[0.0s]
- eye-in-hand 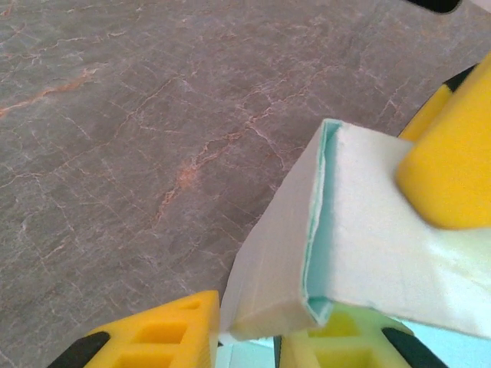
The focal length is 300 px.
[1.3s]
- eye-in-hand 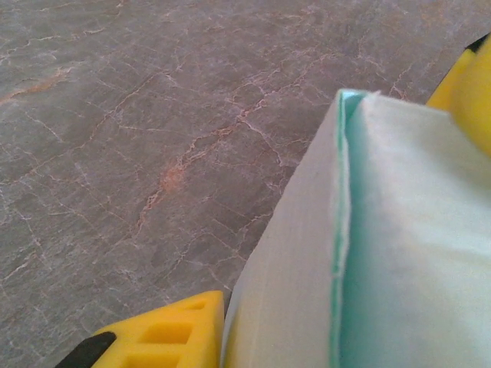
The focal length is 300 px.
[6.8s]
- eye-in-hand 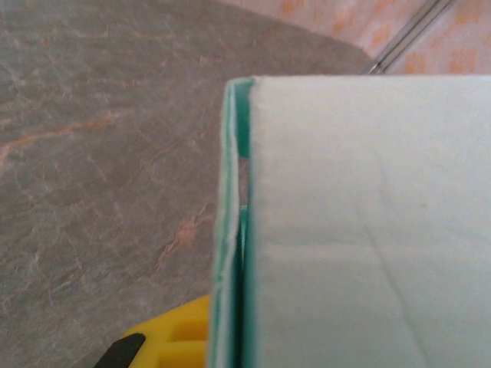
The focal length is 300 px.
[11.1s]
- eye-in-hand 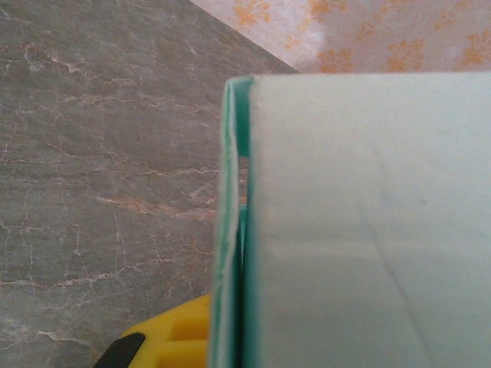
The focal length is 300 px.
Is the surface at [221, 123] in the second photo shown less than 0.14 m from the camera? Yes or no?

No

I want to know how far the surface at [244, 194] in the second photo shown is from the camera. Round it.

I'd say 0.16 m.

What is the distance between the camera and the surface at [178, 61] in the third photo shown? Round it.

0.30 m or so.

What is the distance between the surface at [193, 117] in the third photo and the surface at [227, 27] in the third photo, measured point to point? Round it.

Close to 0.20 m.

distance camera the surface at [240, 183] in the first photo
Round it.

It's about 0.18 m away.

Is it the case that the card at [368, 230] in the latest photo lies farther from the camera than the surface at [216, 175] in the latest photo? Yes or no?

No

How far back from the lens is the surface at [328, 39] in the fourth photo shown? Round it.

0.41 m or so.

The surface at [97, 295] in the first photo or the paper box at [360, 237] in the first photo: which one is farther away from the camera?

The surface at [97, 295] in the first photo sits farther back.

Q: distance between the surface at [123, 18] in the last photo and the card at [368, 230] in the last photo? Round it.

It's about 0.34 m.

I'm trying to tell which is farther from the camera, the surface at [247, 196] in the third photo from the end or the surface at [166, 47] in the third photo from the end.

Farther: the surface at [166, 47] in the third photo from the end

